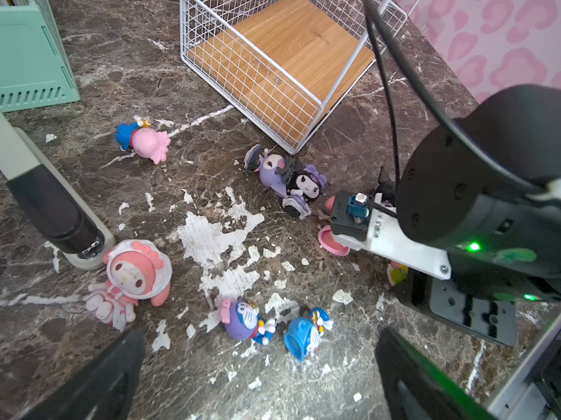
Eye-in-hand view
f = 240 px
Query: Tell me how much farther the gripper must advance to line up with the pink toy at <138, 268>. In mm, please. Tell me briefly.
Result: Looks like 82 mm.
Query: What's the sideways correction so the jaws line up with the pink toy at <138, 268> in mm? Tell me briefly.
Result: 92 mm left.
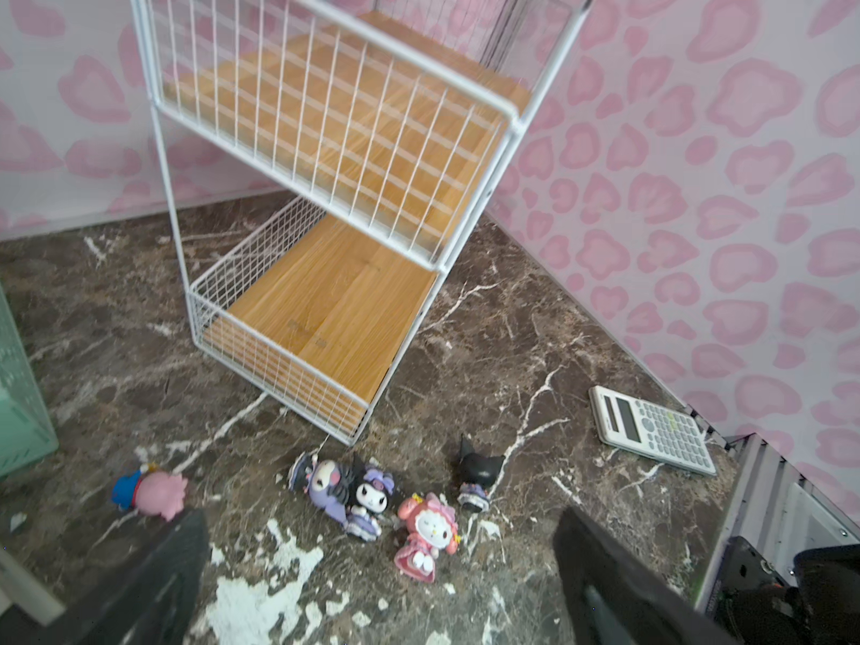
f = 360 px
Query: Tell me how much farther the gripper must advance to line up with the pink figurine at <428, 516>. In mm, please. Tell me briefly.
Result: Looks like 150 mm.
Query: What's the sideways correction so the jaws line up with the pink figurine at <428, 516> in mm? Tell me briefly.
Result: 44 mm right.
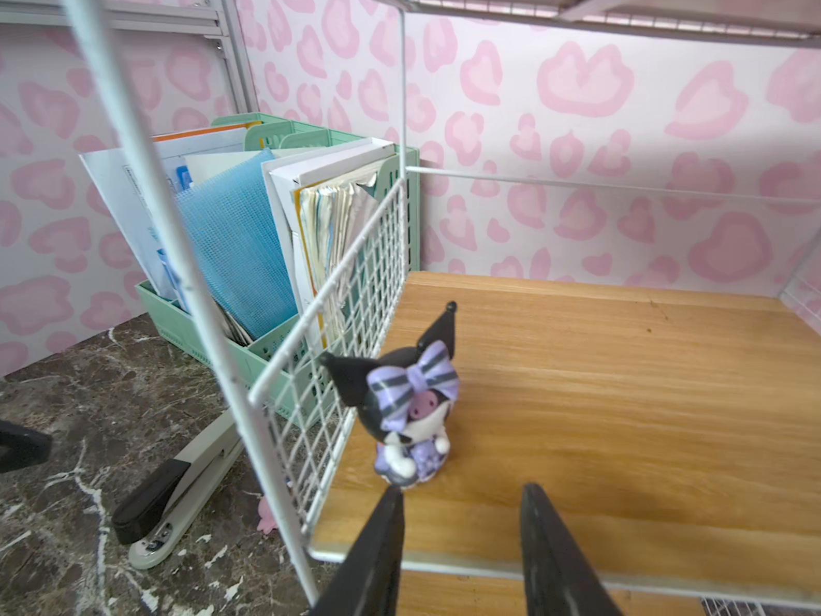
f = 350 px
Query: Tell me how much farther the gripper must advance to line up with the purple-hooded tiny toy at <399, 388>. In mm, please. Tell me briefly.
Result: Looks like 28 mm.
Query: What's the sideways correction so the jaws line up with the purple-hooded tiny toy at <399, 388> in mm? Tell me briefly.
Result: 21 mm left.
